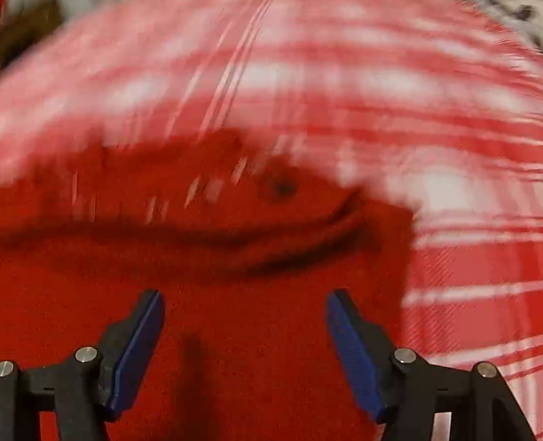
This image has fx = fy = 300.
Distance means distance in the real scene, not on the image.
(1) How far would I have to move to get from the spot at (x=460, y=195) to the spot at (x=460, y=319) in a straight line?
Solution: 101 millimetres
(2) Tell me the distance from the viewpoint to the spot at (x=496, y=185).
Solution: 208 millimetres
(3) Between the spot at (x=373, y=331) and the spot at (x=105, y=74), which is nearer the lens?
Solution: the spot at (x=373, y=331)
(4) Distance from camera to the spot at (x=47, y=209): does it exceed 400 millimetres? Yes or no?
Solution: no
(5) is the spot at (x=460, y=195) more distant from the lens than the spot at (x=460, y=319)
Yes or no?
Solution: yes
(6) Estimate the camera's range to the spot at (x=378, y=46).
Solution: 377 millimetres
